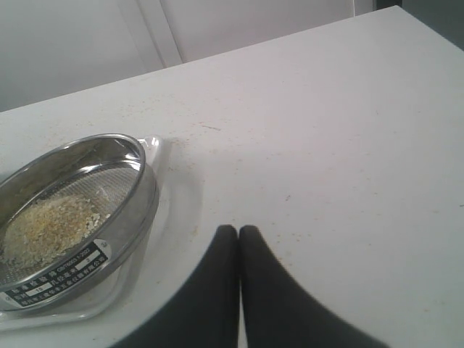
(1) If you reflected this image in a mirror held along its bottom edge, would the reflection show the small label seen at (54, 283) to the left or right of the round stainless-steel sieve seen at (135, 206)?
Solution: Left.
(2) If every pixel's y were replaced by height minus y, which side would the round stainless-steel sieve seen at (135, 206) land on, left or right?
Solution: Left.
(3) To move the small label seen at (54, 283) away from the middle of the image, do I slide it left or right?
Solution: Left.
